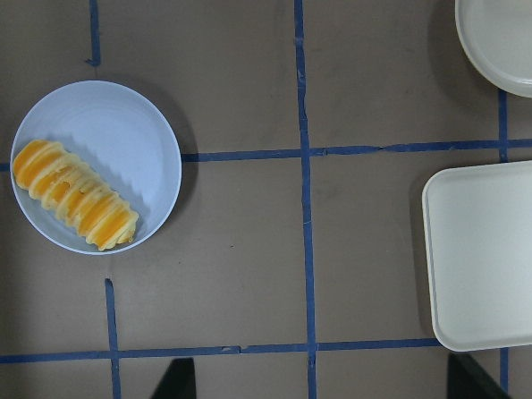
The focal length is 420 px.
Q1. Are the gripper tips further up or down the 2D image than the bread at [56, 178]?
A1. In the 2D image, the gripper tips appear further down.

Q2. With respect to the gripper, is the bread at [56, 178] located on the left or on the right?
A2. Should be left.

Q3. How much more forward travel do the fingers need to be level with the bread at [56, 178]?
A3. 12.1 in more.

